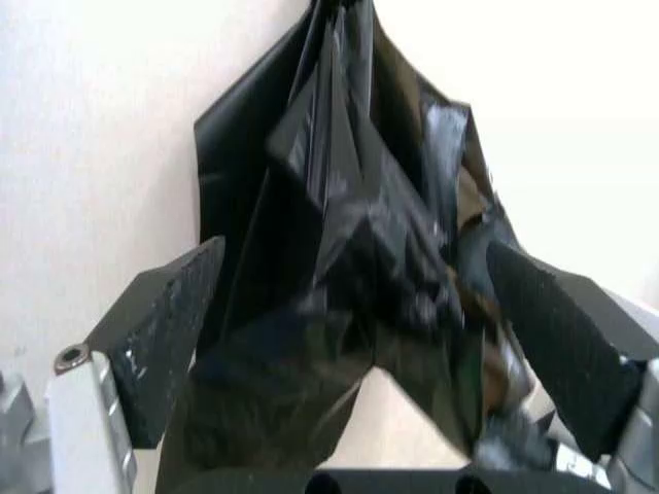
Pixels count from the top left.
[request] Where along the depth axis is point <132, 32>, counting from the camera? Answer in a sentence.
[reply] It's about 26.4 centimeters away.
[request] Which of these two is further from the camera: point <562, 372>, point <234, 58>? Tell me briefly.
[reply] Looks like point <234, 58>.
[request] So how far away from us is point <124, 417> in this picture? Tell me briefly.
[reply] Depth: 7.4 centimeters.
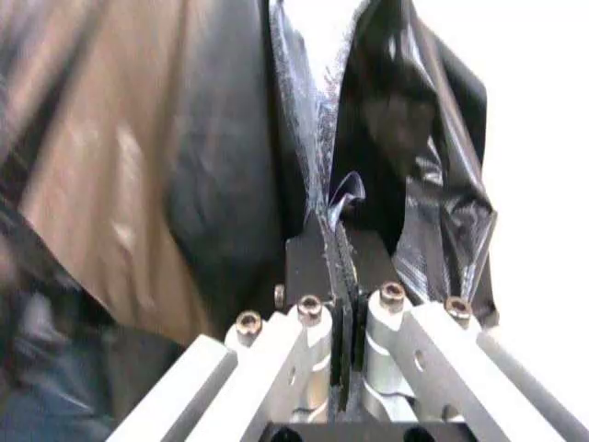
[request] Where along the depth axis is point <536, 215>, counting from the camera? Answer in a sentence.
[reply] It's about 22.6 centimeters away.
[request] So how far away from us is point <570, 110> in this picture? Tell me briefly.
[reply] Depth: 19.6 centimeters.
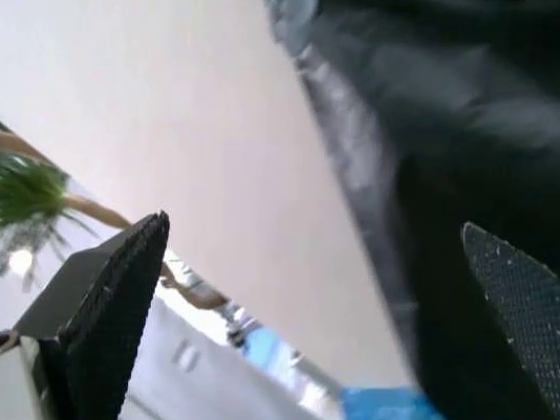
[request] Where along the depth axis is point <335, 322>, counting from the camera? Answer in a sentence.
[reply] It's about 61.9 centimeters away.
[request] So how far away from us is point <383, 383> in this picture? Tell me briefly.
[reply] Depth: 65.8 centimeters.
